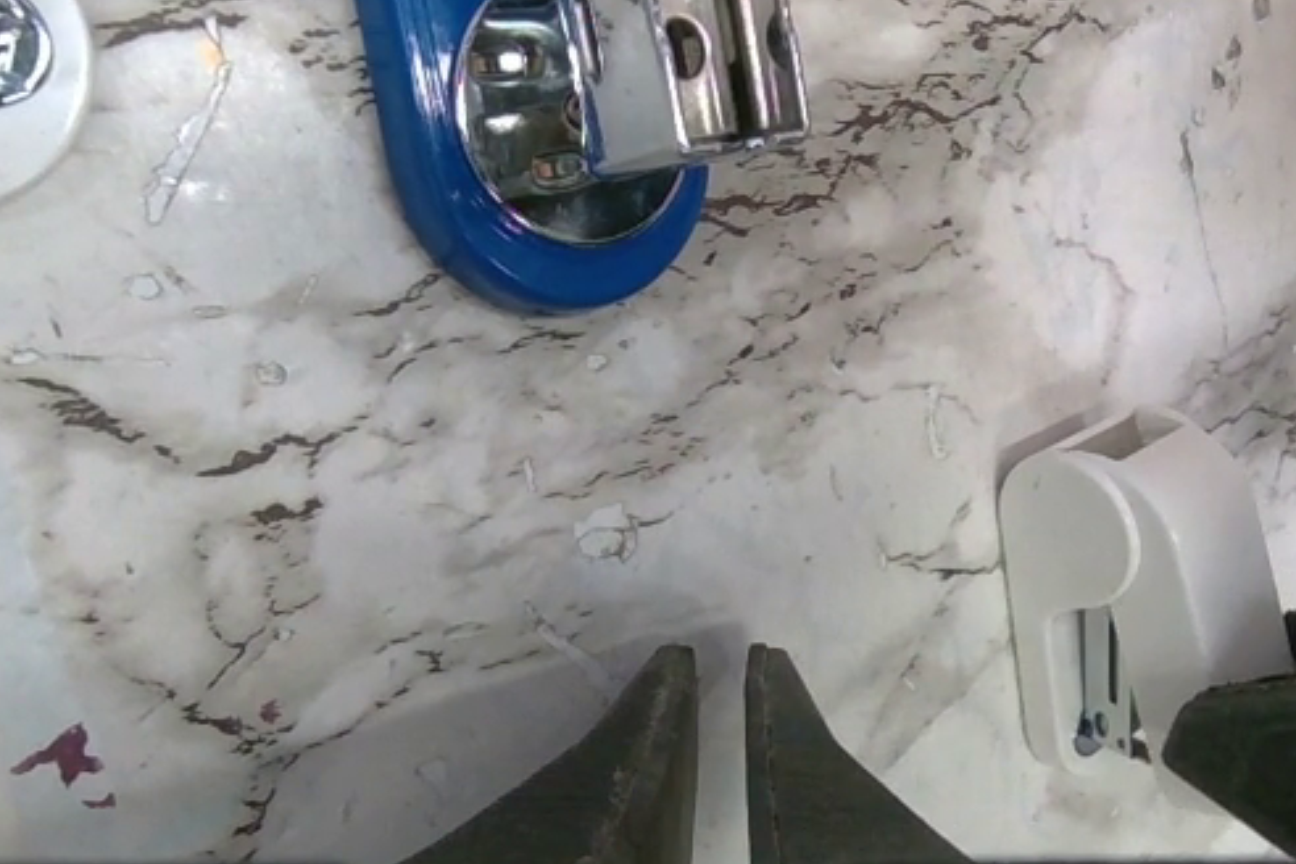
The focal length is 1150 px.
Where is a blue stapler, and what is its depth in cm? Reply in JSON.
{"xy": [572, 1], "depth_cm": 10.5}
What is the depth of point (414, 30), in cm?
11.1
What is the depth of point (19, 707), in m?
0.11
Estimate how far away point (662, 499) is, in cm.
14.8
